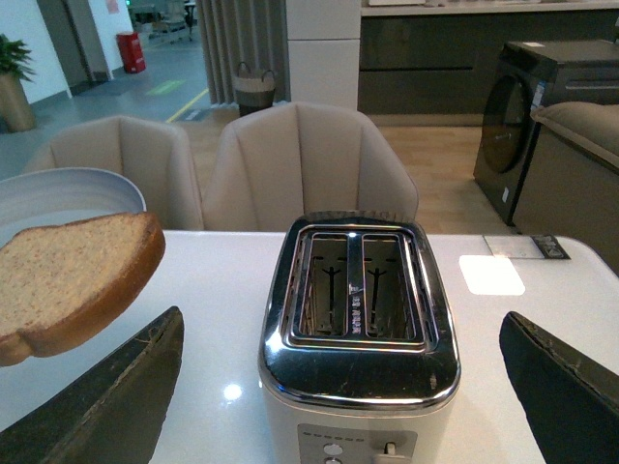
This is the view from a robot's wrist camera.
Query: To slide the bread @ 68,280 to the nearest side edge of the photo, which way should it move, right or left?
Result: Left.
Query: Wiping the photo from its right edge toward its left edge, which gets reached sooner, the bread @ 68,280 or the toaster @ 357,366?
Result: The toaster.
